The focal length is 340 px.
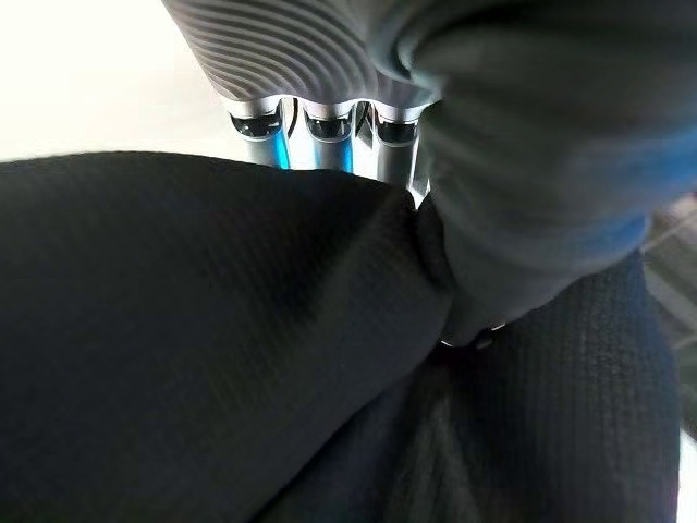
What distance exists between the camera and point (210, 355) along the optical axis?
5.1cm

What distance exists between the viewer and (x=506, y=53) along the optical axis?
4.4 cm

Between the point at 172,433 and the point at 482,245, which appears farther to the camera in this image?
the point at 482,245

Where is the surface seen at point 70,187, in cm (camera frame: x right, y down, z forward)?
(-4.2, -1.4, 5.1)

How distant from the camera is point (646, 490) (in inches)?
2.03

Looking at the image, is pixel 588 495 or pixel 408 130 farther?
pixel 408 130

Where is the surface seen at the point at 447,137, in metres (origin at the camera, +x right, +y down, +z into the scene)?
(0.018, -0.028, 0.068)

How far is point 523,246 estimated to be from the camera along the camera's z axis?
0.06 m

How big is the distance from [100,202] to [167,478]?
4.1 centimetres

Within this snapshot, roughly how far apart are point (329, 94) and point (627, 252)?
0.197ft

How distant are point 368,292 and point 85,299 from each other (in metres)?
0.04

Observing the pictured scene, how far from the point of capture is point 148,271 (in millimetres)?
52

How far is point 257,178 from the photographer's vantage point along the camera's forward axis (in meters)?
0.06

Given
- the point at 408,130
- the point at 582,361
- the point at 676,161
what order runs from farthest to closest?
the point at 408,130 > the point at 582,361 > the point at 676,161

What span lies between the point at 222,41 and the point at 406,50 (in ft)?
0.14

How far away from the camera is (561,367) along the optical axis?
6.0cm

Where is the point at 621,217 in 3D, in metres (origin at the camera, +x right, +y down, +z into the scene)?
(0.035, -0.008, 0.045)

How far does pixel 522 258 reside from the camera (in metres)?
0.06

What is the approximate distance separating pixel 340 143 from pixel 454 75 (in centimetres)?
7.1

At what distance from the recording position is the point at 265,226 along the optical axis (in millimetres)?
62

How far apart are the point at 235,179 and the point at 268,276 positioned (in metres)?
0.02

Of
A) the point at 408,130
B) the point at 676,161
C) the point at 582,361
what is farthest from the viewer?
the point at 408,130

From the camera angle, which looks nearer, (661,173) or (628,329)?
(661,173)
